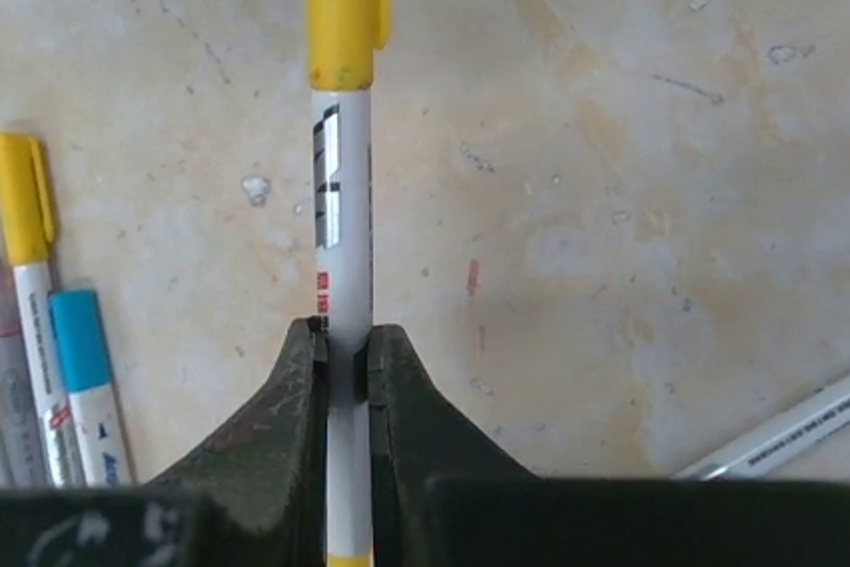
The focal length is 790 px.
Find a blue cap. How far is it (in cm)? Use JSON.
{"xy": [76, 320], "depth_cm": 23.7}
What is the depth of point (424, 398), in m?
0.10
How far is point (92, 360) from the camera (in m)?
0.24
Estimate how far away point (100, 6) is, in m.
0.24
